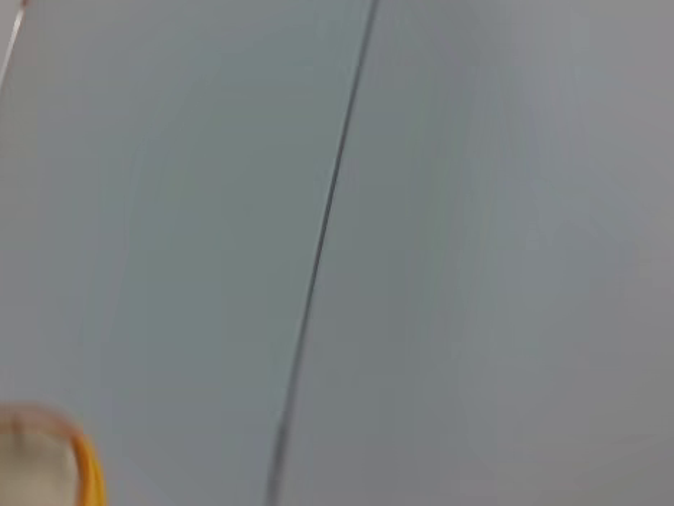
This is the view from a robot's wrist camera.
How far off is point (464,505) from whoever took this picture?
That's 54.8 cm.
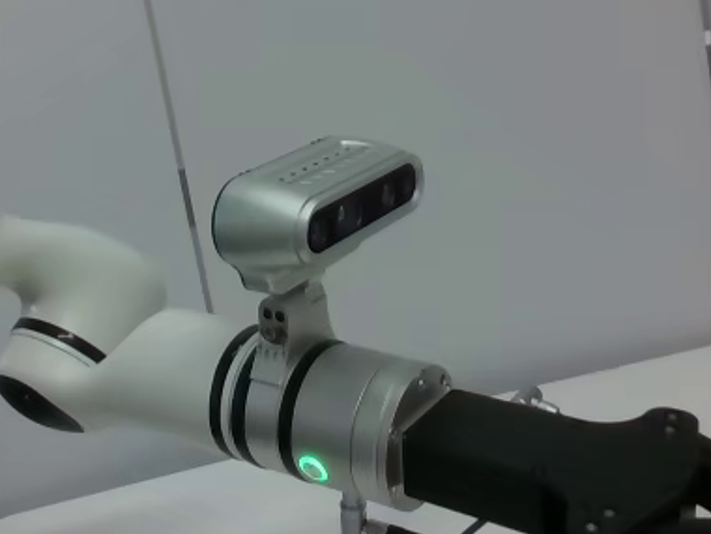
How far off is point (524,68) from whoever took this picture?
That's 82.7 cm.
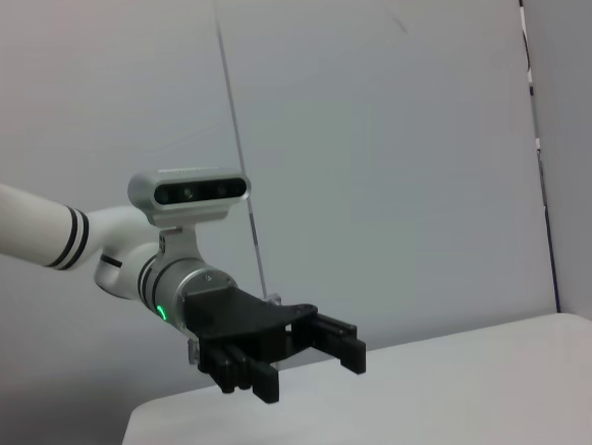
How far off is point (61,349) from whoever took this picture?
That's 78.2 cm.
